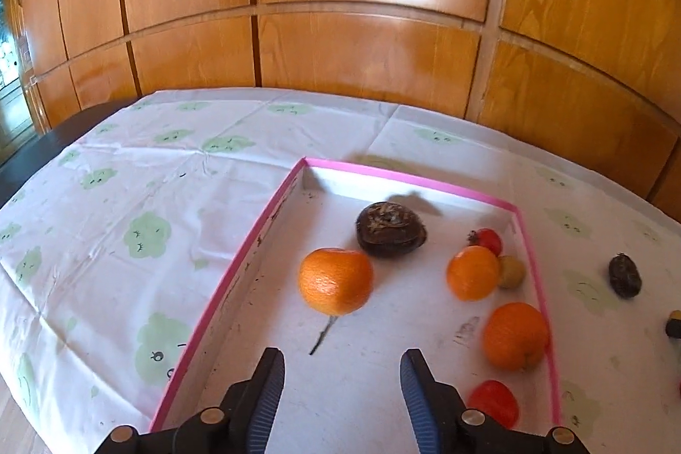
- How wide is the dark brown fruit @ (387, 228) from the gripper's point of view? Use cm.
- 4.5 centimeters
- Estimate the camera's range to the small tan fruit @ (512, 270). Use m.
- 0.194 meters
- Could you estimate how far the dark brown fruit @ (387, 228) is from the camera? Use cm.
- 20.3 centimeters
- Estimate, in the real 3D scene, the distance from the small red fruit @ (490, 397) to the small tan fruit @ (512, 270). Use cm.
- 9.8 centimeters
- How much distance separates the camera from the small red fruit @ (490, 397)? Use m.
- 0.135 meters
